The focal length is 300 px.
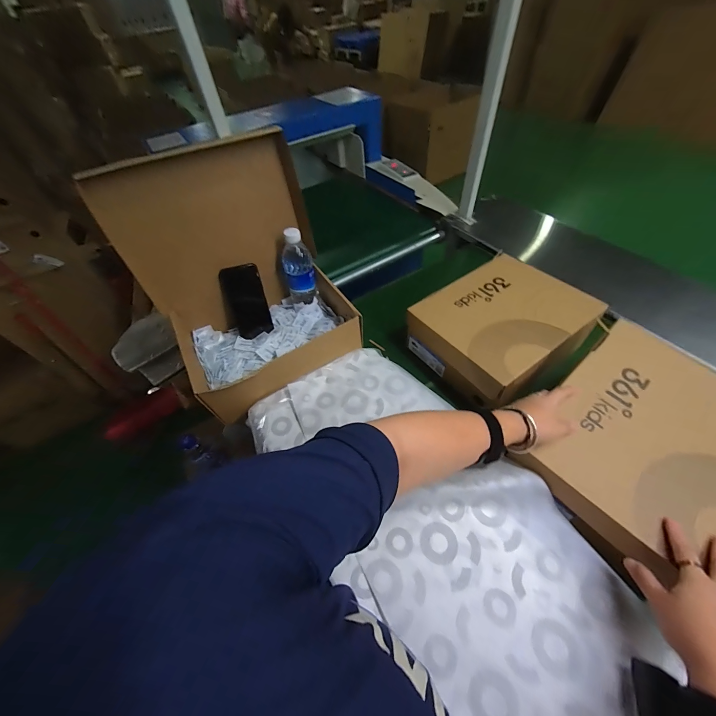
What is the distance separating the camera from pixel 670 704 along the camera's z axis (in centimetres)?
26.5

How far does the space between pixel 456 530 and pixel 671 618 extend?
0.208 meters

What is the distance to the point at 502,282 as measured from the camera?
634 millimetres

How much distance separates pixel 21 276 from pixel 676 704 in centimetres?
155.3

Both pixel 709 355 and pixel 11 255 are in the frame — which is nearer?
pixel 709 355

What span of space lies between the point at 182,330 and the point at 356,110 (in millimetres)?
1076

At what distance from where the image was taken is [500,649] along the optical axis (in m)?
0.332

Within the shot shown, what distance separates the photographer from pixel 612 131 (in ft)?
4.983

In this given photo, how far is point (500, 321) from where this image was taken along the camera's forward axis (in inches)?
22.91

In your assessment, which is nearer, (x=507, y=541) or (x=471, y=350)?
(x=507, y=541)

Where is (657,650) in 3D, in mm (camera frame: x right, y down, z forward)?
(327, 319, 332)

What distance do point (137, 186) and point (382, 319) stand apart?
2.087 feet

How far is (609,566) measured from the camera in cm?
37.3

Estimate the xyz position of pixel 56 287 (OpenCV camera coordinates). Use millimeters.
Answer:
(-1020, -240, 1029)

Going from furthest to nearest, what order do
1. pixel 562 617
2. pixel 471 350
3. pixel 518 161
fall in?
pixel 518 161 > pixel 471 350 > pixel 562 617

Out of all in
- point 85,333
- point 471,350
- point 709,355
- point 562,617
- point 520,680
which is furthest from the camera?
point 85,333

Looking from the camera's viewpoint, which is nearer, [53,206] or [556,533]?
[556,533]

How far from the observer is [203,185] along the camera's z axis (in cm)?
51.0

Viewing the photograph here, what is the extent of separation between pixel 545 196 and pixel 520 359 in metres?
1.847

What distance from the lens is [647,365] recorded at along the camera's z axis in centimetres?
45.6

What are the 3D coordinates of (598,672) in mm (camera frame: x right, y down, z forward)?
(252, 329, 318)

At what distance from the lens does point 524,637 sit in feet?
1.108

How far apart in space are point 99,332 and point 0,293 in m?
0.316
